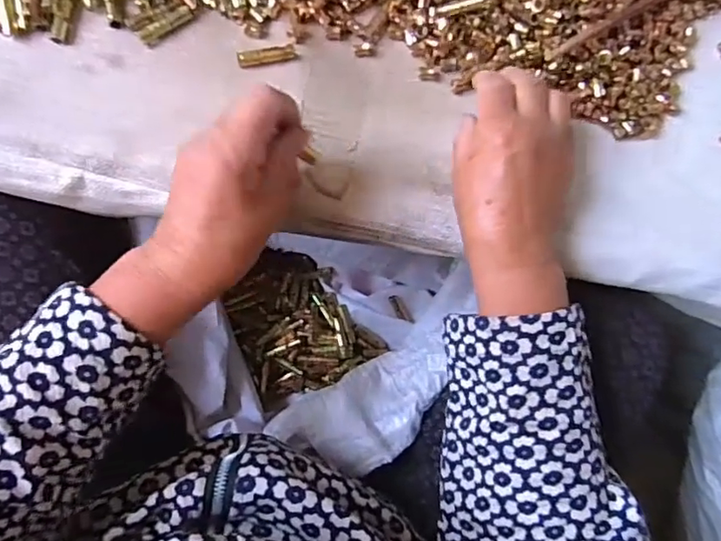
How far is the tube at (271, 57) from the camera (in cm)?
38.3
